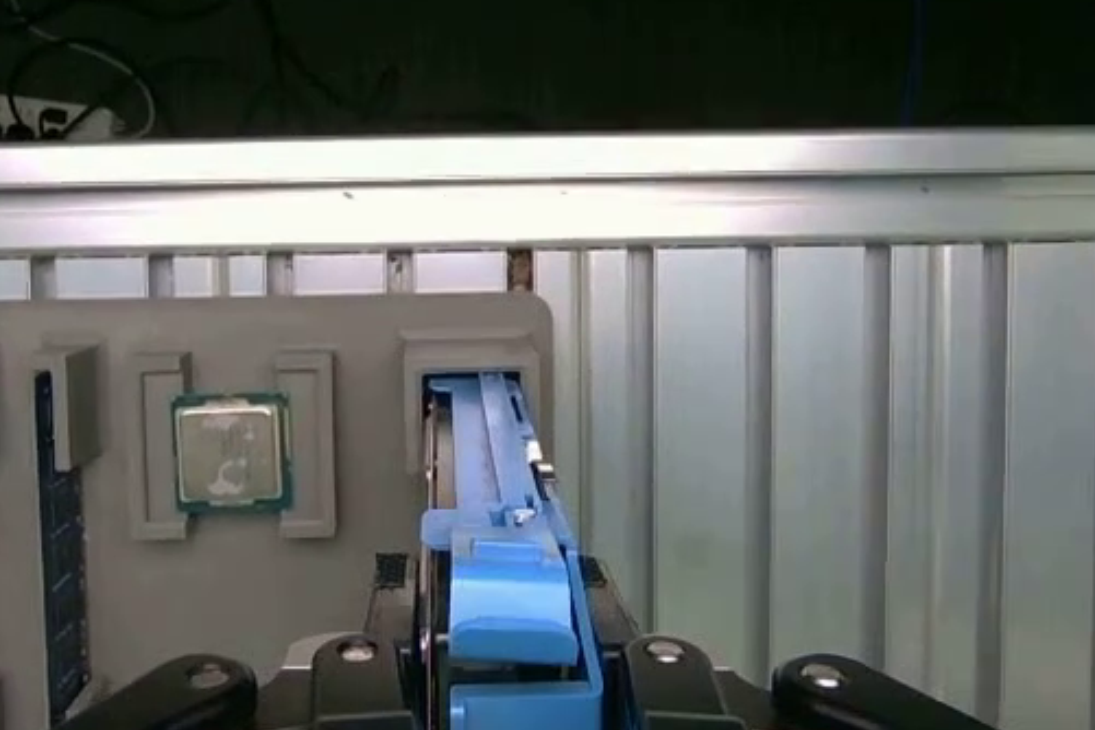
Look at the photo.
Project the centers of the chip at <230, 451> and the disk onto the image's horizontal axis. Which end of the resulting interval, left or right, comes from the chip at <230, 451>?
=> Left.
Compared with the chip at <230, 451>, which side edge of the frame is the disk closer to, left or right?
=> Right.
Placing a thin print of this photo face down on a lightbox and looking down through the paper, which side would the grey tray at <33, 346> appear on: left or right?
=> Right.
